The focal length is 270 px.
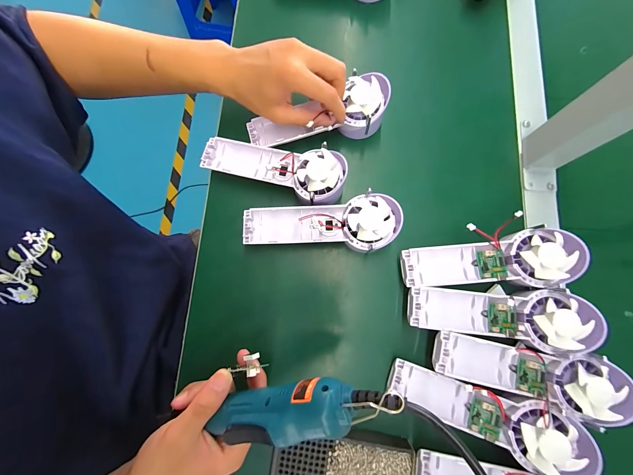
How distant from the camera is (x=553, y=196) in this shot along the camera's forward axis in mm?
334

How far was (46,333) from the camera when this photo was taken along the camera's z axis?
0.243 metres

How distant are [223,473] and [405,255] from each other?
0.264 meters

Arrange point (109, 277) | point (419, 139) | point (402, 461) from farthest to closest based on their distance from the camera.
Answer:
point (419, 139)
point (109, 277)
point (402, 461)

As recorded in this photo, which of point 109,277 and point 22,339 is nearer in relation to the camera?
point 22,339

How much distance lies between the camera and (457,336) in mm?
274

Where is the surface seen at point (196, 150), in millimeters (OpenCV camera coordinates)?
(-511, -370, 1139)

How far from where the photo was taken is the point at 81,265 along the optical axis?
26.9cm

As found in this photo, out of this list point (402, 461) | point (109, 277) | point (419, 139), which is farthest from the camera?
point (419, 139)

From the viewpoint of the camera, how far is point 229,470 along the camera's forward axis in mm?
229

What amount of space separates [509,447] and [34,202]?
483 millimetres

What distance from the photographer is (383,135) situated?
0.359 m

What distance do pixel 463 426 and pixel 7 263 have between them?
16.90 inches

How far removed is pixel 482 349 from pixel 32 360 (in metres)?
0.419

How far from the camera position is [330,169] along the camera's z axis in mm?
296

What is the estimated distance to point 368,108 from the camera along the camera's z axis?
1.018 feet

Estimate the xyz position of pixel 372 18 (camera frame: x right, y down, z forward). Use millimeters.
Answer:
(85, -335, 409)

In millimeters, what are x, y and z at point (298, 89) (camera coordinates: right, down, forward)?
(-18, -151, 271)

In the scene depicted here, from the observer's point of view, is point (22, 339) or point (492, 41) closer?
point (22, 339)

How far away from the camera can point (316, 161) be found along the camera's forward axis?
30.1 centimetres

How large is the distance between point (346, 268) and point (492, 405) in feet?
0.643

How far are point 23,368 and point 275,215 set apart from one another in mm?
252

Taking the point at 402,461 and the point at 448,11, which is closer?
the point at 402,461
